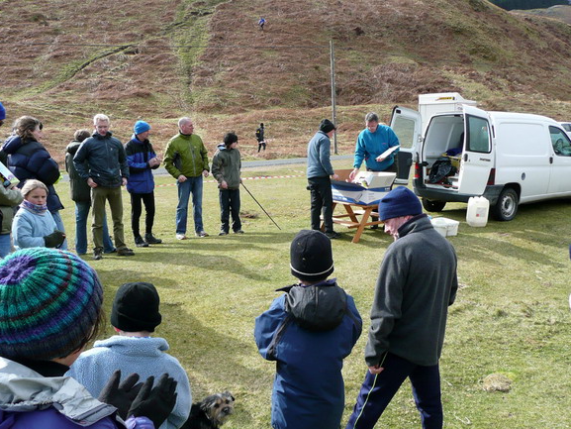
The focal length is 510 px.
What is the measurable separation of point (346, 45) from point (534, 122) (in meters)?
51.0

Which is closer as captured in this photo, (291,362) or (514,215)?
(291,362)

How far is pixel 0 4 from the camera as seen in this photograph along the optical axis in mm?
63361

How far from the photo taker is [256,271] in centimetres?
684

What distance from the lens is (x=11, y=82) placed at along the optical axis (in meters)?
46.5

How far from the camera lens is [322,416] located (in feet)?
8.71

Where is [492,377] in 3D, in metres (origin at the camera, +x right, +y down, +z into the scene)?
(1.67, 1.32, 4.08)

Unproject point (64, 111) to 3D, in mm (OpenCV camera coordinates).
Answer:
(-16260, -7586, 37617)

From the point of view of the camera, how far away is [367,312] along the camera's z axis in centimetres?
543

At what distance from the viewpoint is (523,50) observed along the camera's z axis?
61.5 meters

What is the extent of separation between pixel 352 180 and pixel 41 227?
5090 mm

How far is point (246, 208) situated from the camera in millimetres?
11465

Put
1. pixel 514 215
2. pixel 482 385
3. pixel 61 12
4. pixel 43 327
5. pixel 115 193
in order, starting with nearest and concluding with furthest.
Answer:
pixel 43 327
pixel 482 385
pixel 115 193
pixel 514 215
pixel 61 12

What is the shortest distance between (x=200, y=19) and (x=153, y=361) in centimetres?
6701

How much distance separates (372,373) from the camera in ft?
9.97

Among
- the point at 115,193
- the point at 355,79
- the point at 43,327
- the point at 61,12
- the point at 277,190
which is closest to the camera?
the point at 43,327

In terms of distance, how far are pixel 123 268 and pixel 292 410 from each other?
16.0 feet

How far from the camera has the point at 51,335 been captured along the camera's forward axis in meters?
1.30

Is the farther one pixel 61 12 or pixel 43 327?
pixel 61 12

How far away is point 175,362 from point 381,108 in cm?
4146

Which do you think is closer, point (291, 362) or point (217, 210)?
point (291, 362)

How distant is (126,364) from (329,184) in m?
6.29

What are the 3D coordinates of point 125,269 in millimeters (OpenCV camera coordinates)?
(-2174, 752, 6915)
